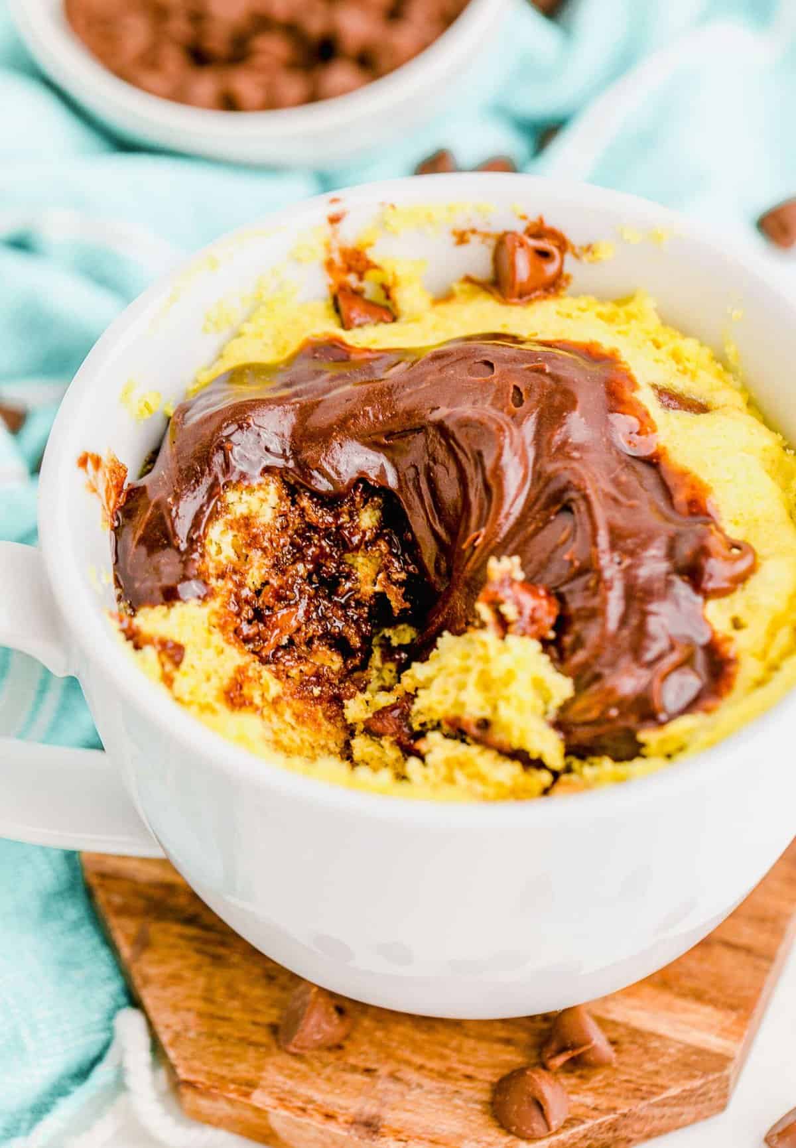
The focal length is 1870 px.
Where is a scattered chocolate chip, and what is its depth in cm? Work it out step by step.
Location: (530, 1103)
Edge pixels: (491, 1095), (568, 1113)
Apparent size = √((568 − 491)² + (1113 − 1095)²) = 79 px
True size ≈ 1.1 cm
Distance = focal length × true size ÷ apparent size = 1870 × 1.1 ÷ 79 = 26.0 cm
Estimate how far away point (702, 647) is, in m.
0.23
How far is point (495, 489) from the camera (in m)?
0.24
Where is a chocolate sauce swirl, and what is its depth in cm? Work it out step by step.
Location: (473, 505)
Edge pixels: (179, 409), (735, 583)
Apparent size = √((735 − 179)² + (583 − 409)²) = 583 px
True size ≈ 7.6 cm
Distance = focal length × true size ÷ apparent size = 1870 × 7.6 ÷ 583 = 24.4 cm
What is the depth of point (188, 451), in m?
0.25
